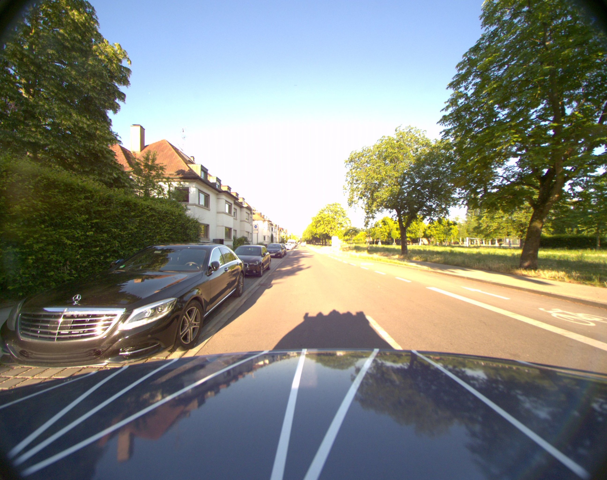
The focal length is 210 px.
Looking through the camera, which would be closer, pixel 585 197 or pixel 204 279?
pixel 204 279

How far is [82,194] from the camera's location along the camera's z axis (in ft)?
18.1

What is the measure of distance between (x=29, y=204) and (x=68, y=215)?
0.72 m

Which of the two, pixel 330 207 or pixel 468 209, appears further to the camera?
pixel 330 207

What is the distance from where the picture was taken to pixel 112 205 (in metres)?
6.41

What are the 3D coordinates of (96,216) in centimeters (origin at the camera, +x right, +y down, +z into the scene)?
(-594, -73, 609)

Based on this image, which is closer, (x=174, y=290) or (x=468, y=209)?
(x=174, y=290)

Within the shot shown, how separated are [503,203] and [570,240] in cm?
3734

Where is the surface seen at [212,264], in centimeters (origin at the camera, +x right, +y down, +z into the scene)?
(-244, 60, 565)

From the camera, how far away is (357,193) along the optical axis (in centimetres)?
1900

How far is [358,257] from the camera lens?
1837 centimetres

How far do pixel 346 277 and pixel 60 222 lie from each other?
9.31 m

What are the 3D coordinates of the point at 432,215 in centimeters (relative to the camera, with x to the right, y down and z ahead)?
(955, -199, 1587)

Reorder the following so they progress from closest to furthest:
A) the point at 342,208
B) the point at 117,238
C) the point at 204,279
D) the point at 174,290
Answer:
the point at 174,290, the point at 204,279, the point at 117,238, the point at 342,208

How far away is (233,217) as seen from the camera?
26671mm

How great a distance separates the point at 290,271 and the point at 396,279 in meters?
5.56

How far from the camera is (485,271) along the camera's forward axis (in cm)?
969

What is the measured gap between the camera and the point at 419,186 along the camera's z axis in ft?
54.6

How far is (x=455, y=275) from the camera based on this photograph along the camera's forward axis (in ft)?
29.9

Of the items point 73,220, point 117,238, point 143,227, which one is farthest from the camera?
point 143,227

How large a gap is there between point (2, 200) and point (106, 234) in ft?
7.62

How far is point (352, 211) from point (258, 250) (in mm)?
10701

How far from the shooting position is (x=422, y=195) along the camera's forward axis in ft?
56.6
